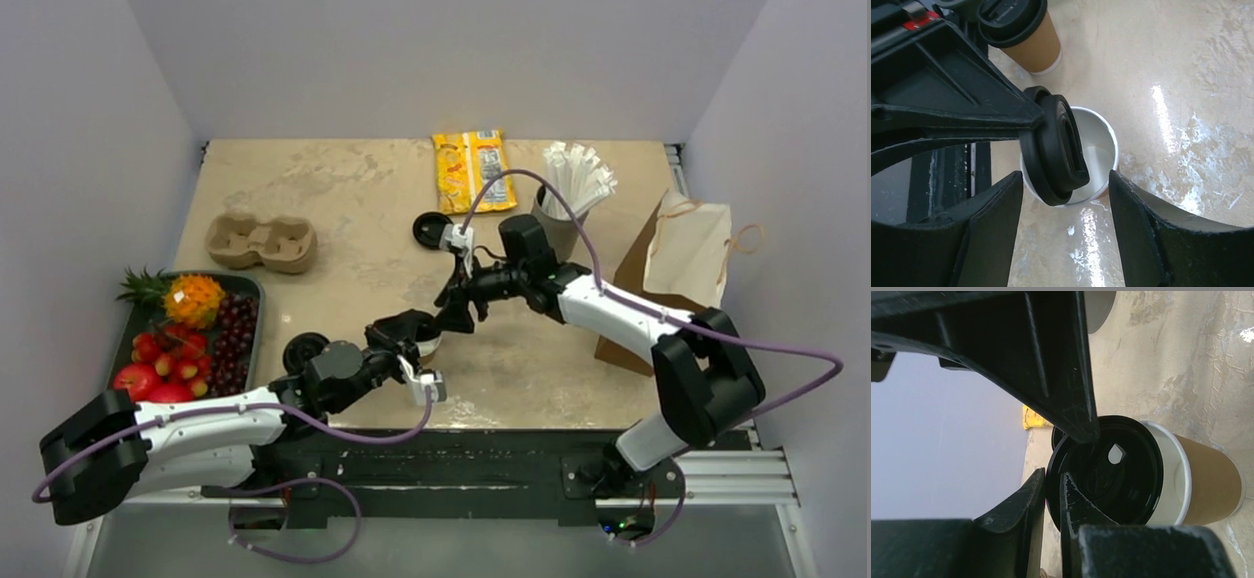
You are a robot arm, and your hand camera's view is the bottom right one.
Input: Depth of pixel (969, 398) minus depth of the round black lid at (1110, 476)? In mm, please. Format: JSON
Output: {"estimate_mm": 464}
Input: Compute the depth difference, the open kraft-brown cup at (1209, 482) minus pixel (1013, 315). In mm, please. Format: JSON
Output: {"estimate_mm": 46}
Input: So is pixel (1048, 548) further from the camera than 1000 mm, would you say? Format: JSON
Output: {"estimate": false}
